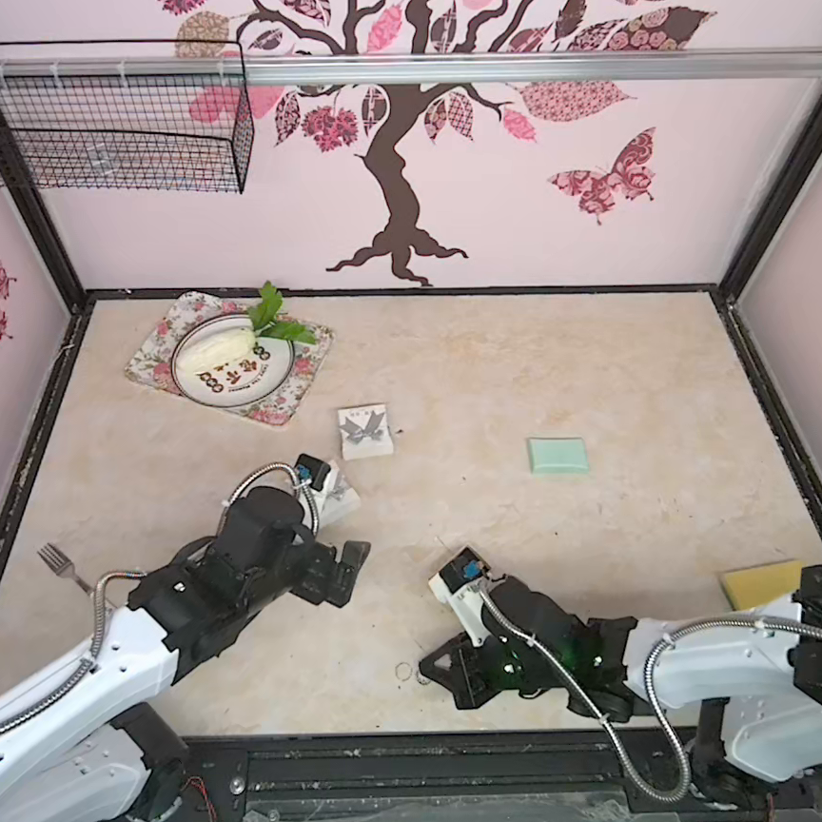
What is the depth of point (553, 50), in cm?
95.0
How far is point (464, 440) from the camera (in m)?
1.039
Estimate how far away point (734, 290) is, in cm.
124.7
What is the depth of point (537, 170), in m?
1.110
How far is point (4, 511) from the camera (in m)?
1.018
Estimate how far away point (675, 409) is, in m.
1.078
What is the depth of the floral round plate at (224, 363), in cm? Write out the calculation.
Real size ~ 14.7 cm
Opposite edges: (191, 396), (257, 330)
Apparent size = sqrt((257 - 191)**2 + (396 - 330)**2) = 93 px
Focal length ~ 690 px
Distance from the camera = focal length * real size / apparent size = 690 * 14.7 / 93 = 109.1 cm
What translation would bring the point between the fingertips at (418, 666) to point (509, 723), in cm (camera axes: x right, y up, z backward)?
10.4, -5.5, 2.3
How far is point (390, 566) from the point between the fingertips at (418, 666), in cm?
13.5
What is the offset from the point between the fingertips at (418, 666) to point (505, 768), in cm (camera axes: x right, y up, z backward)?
9.6, -9.4, 4.5
